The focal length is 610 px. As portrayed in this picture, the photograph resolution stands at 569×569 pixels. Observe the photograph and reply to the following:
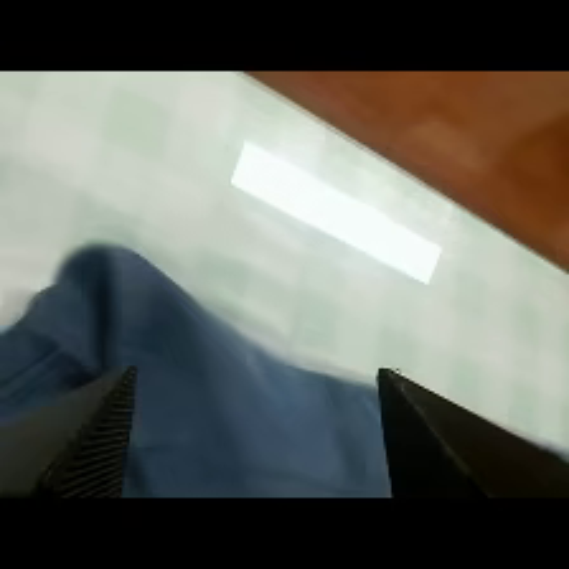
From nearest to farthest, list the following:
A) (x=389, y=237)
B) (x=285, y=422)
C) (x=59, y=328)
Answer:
1. (x=59, y=328)
2. (x=285, y=422)
3. (x=389, y=237)

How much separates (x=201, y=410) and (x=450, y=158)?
0.962 ft

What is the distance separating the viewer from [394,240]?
48.4cm

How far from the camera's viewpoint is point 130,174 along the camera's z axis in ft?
1.209

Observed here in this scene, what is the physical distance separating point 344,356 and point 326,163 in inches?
5.76

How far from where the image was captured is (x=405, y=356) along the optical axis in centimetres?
46.3

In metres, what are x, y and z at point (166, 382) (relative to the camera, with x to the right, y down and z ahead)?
(-0.057, 0.050, 0.350)

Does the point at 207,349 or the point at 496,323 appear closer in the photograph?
the point at 207,349

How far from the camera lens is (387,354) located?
453mm

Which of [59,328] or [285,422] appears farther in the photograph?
[285,422]

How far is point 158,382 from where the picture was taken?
0.348 meters

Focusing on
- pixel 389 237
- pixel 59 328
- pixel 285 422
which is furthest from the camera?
pixel 389 237

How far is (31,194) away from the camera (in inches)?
13.12

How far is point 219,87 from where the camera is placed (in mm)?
420

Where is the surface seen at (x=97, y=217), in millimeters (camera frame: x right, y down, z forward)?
(-96, -45, 352)

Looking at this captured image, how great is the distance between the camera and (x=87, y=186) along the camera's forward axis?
352 mm

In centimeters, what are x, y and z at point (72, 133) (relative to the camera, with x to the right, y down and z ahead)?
(-11.2, -9.3, 35.3)

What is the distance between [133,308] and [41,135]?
0.110 m

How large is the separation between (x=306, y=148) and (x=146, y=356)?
0.204 meters

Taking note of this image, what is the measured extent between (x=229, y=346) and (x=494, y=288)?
0.920ft

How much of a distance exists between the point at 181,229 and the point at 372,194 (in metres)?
0.173

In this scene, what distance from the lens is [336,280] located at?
1.448 feet
